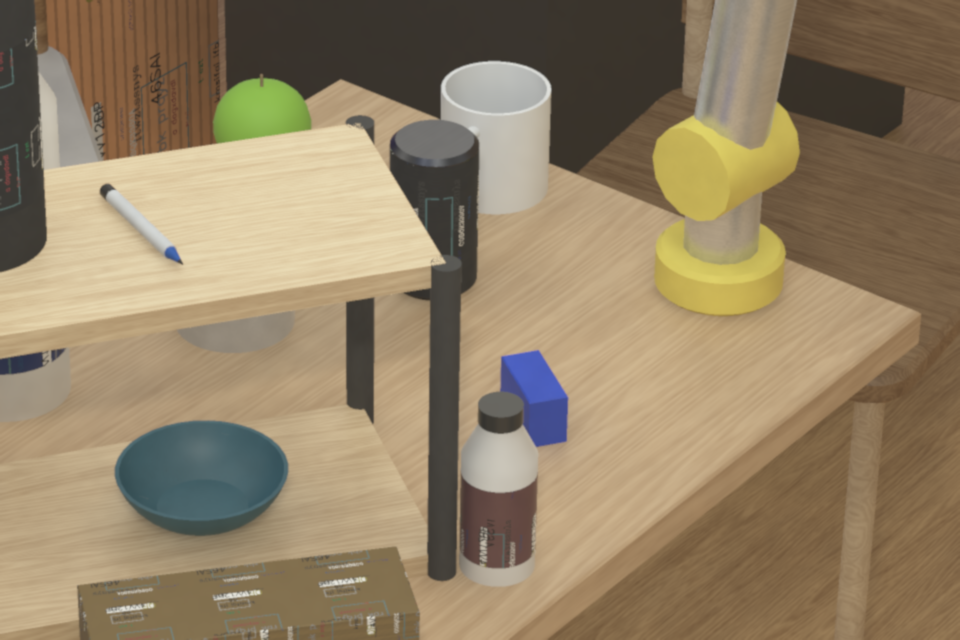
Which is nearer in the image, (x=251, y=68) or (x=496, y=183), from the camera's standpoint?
(x=496, y=183)

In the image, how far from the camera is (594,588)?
8.228 ft

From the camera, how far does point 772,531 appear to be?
13.158ft

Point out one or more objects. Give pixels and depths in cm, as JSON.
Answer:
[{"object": "mug", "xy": [503, 130], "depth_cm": 284.0}, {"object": "block", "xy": [537, 396], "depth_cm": 260.0}]

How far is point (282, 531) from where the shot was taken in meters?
2.50

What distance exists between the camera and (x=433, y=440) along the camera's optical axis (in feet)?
7.96

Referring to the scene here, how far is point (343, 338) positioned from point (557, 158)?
1387mm

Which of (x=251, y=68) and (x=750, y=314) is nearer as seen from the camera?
(x=750, y=314)

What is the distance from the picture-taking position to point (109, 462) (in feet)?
8.41

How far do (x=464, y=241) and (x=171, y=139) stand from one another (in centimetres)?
185.5

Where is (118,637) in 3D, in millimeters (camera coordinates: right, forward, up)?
(-224, 2310, -197)

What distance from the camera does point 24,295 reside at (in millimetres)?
2320

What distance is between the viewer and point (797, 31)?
3.78m

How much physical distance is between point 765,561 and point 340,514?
1.51 m

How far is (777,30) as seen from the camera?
264.4 centimetres

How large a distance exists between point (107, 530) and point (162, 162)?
25.1 centimetres

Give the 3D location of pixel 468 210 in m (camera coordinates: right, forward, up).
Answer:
(-0.008, 2.742, 0.080)

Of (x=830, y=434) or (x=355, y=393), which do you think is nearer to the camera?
(x=355, y=393)
